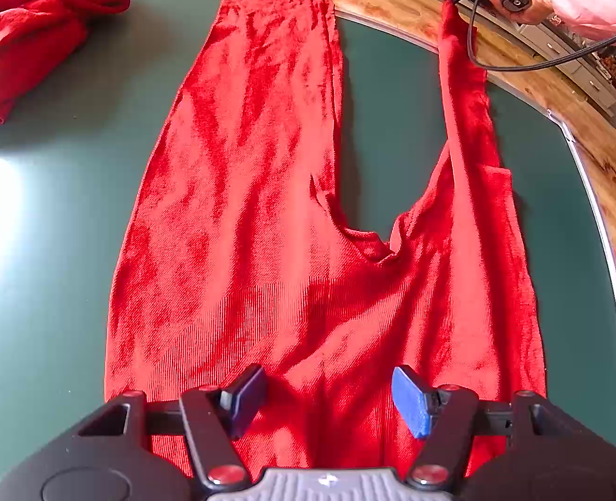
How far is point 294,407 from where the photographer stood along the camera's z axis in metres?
0.136

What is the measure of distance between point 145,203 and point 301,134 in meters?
0.100

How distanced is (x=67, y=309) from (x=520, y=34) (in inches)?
87.62

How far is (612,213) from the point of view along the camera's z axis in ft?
1.071

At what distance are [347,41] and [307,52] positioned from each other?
5.4 centimetres

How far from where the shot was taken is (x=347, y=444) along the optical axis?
13.8cm

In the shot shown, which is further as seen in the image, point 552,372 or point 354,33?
point 354,33

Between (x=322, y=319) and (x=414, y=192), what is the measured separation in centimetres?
10.8

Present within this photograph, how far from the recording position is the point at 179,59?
21.6cm

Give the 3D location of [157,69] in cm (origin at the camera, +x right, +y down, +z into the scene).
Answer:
(-10.6, -12.9, 20.8)

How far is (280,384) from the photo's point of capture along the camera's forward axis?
0.142 meters

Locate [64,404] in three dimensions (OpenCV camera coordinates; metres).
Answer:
(-0.110, 0.064, 0.117)

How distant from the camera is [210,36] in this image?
0.767 ft

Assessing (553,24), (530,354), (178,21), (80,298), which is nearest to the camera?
(80,298)

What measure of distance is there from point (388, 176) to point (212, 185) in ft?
0.349

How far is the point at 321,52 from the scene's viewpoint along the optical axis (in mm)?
245

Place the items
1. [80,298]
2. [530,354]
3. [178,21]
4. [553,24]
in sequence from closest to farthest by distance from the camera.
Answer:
[80,298] < [530,354] < [178,21] < [553,24]

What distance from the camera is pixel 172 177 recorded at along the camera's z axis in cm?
17.4

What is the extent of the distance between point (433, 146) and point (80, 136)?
23.8 cm

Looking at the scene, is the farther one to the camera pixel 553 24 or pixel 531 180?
pixel 553 24

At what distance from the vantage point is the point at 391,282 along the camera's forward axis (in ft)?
0.580

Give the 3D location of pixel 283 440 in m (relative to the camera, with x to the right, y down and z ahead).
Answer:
(-0.011, 0.078, 0.130)

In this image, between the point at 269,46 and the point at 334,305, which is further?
the point at 269,46
